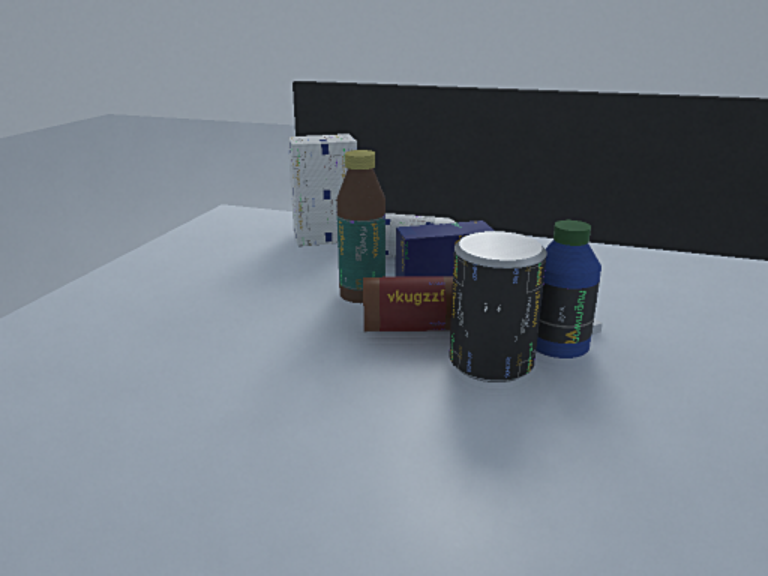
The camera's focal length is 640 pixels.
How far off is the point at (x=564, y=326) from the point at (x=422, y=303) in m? 0.127
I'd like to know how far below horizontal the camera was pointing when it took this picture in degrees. 24
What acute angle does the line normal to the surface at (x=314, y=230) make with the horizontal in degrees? 0
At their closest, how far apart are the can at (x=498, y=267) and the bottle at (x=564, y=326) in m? 0.010
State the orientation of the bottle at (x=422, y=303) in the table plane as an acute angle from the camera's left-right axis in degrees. 1
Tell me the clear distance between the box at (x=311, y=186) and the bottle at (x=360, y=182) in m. 0.136
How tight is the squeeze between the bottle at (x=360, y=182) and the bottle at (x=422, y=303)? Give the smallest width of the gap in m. 0.031
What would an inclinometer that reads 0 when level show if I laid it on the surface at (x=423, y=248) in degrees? 90
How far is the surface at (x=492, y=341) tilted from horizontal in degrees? 90
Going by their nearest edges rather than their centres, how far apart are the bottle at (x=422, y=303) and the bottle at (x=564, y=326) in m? 0.028
